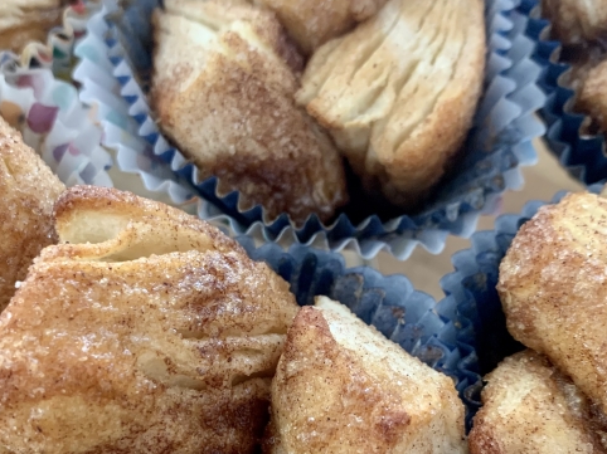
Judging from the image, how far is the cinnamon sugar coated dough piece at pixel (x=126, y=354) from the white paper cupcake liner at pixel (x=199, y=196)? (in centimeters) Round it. approximately 5 centimeters
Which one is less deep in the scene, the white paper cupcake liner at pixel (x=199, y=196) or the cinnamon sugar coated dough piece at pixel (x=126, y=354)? the cinnamon sugar coated dough piece
